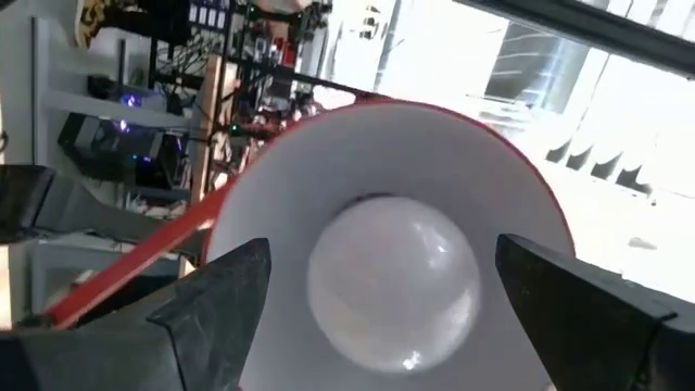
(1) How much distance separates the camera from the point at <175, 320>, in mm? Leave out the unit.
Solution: 60
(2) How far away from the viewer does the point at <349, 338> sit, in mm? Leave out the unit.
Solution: 125
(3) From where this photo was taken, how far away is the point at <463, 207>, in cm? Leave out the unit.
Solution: 12.2
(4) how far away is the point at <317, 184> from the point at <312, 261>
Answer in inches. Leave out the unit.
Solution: 1.1
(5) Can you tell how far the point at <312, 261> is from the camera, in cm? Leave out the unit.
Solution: 12.6
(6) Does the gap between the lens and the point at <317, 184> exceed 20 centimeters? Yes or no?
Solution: no
